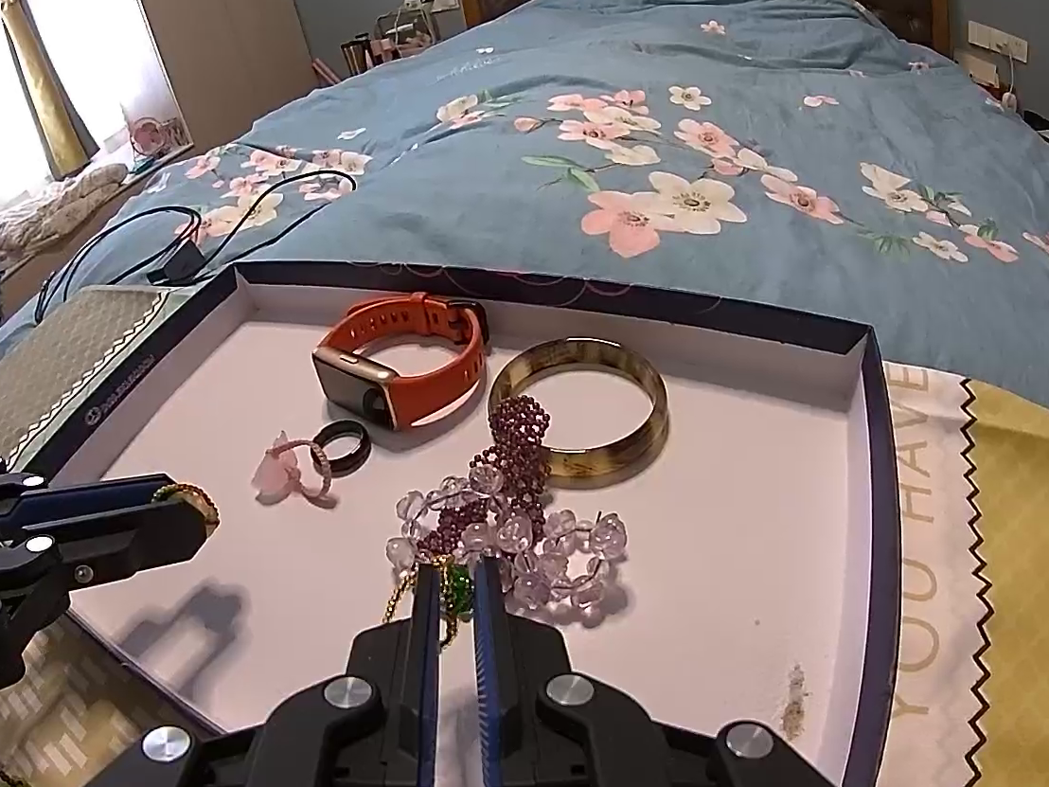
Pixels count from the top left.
Does the orange smartwatch appear somewhere other than right of the photo's centre?
Answer: Yes
Going by the picture, should the tray near column 760, row 575 be shifted right or left to make it less off-centre?
Answer: Left
